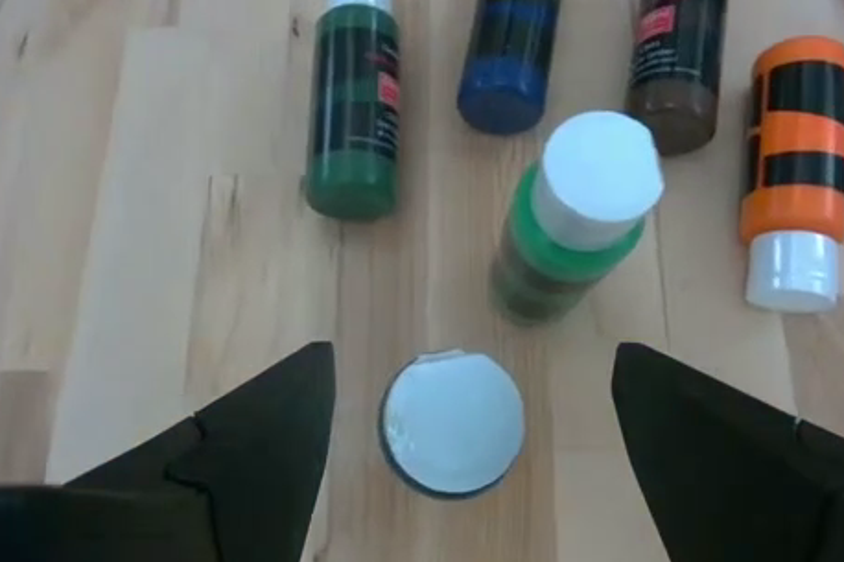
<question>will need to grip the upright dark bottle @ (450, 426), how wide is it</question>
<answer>Around 28 millimeters, I'd say.</answer>
